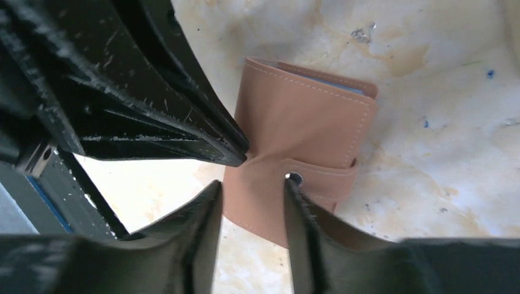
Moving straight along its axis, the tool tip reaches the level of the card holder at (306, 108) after 0.8 inches.
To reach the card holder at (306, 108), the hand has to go right.
